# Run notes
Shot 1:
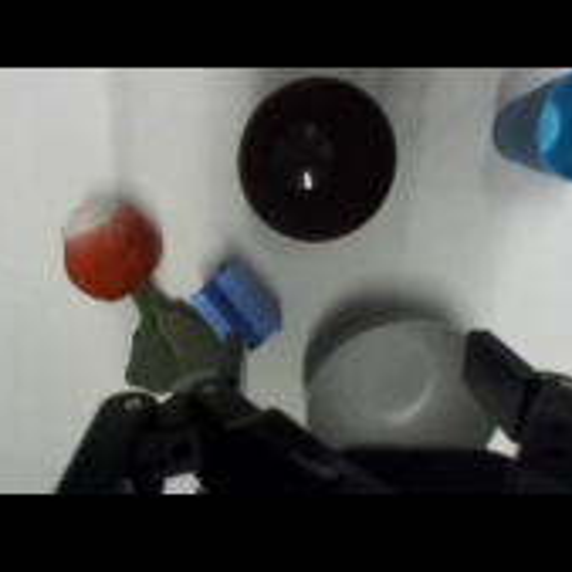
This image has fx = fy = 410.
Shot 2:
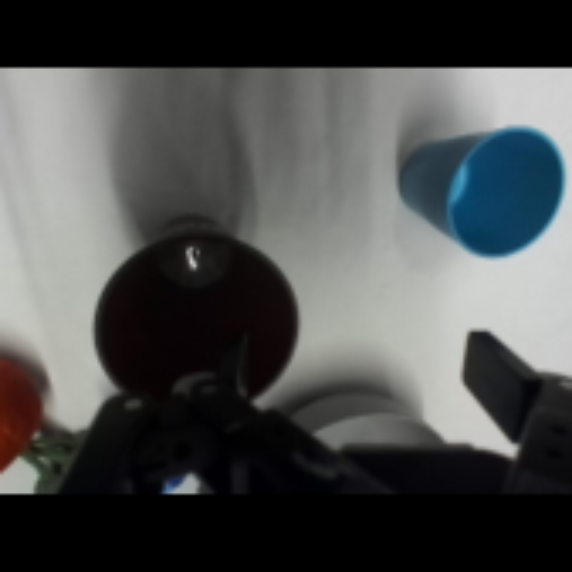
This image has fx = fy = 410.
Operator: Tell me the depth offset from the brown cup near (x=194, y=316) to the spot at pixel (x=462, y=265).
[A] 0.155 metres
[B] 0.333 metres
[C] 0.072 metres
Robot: C
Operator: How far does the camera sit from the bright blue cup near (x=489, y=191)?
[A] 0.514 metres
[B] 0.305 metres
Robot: B
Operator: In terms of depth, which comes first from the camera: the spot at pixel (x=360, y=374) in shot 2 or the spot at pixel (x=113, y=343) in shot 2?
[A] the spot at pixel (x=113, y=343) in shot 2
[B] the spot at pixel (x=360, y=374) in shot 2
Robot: A
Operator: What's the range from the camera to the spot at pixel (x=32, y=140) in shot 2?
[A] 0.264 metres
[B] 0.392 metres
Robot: A
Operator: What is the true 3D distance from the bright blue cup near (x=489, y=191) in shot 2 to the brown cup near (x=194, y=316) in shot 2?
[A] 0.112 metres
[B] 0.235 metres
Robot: B
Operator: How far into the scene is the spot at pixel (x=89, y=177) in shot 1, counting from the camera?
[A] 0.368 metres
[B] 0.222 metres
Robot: A
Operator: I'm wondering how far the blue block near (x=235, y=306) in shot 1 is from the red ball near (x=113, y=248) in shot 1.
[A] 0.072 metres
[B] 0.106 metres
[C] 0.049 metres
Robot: B
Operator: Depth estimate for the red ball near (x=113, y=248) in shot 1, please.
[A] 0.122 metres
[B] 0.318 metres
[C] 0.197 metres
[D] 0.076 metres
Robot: B
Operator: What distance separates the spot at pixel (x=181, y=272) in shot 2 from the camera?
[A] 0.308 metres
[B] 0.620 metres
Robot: A
